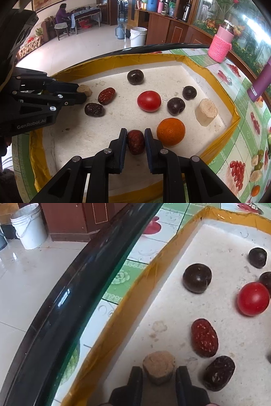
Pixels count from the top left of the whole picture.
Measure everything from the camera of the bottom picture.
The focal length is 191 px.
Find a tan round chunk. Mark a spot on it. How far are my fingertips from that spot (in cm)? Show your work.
Where the fingertips would meet: pixel (157, 372), depth ≈ 13.1 cm
Tan round chunk: pixel (158, 368), depth ≈ 11.8 cm
Forward = object depth − fingertip depth = 11.8 − 13.1 = -1.3 cm
Right of the fingertips ≈ 0.1 cm
Down from the fingertips ≈ -0.6 cm
Total distance = √(forward² + right² + down²) = √((-1.3)² + 0.1² + (-0.6)²) = 1.4 cm
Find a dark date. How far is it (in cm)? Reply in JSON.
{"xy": [218, 373], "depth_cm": 11.9}
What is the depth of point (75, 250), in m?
1.347
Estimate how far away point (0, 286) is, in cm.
114.0
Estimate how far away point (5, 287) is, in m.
1.135
